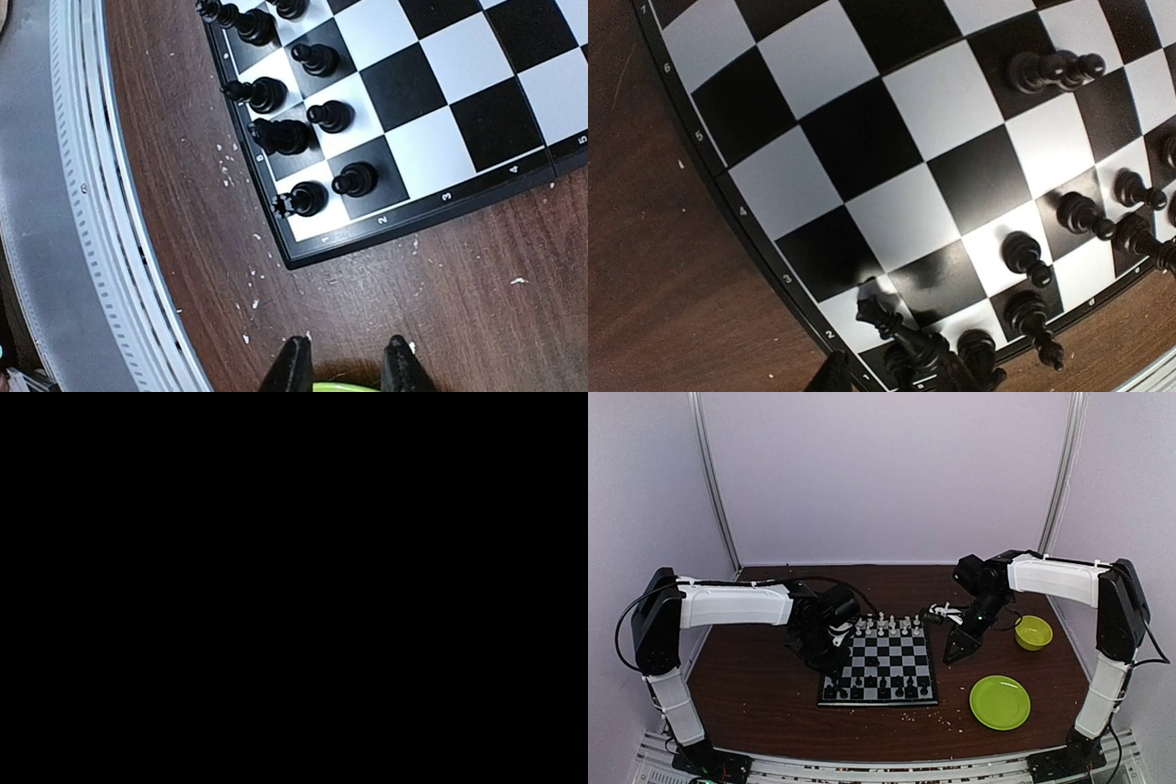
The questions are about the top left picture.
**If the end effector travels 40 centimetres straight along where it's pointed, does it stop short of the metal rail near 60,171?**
No.

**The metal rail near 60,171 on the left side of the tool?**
Yes.

